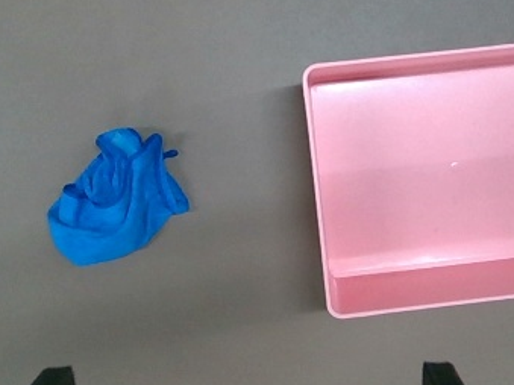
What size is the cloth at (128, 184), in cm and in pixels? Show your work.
Physical span ≈ 16.1 cm
Edge pixels: (56, 244), (173, 148)
Span in the image = √((173 − 56)² + (244 − 148)²) = 151 px
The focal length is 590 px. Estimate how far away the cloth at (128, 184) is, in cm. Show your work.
Depth = focal length × physical span / span in the image = 590 × 16.1 / 151 = 62.9 cm
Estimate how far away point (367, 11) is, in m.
0.625
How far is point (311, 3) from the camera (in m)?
0.624
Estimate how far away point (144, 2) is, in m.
0.624
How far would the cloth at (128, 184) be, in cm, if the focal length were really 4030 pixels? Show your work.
Depth = focal length × physical span / span in the image = 4030 × 16.1 / 151 = 429.7 cm
